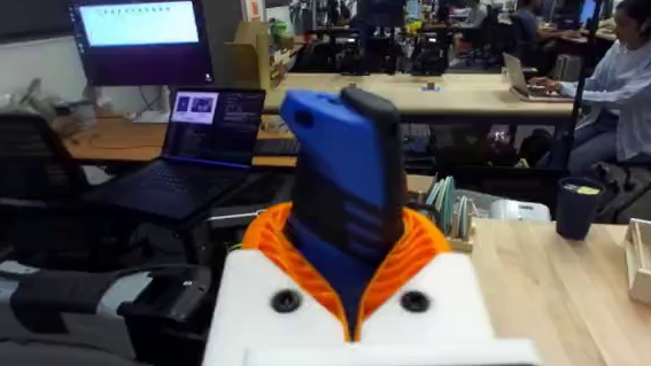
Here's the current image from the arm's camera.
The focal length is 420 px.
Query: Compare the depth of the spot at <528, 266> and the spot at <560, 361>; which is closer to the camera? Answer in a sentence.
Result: Between the spot at <528, 266> and the spot at <560, 361>, the one that comes first in depth is the spot at <560, 361>.
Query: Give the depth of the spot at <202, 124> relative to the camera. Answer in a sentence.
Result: Along the camera's viewing axis, the spot at <202, 124> is 1.118 m out.
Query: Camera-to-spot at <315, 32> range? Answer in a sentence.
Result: The distance from the camera to the spot at <315, 32> is 4.828 m.
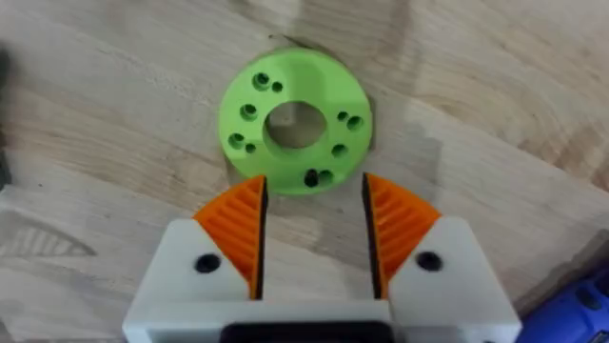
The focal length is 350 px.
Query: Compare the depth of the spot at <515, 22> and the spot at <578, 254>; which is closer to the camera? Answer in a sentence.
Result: Between the spot at <515, 22> and the spot at <578, 254>, the one that comes first in depth is the spot at <515, 22>.
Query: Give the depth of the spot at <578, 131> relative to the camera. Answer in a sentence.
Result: Along the camera's viewing axis, the spot at <578, 131> is 0.231 m out.
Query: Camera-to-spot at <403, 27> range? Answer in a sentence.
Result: The distance from the camera to the spot at <403, 27> is 0.197 m.
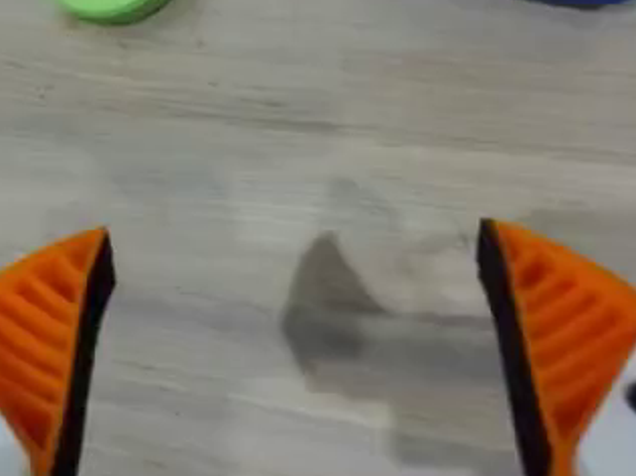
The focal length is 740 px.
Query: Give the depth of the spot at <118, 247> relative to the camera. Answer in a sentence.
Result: Along the camera's viewing axis, the spot at <118, 247> is 0.410 m out.
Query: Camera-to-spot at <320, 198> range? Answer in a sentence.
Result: The distance from the camera to the spot at <320, 198> is 0.391 m.
